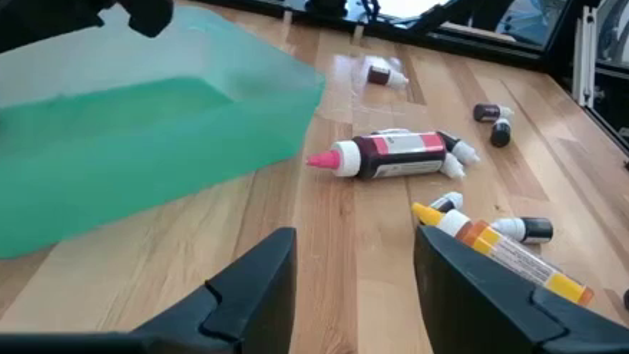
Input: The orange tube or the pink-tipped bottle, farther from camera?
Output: the pink-tipped bottle
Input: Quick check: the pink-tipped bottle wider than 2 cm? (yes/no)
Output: yes
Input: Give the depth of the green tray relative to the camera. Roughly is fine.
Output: approximately 28 cm
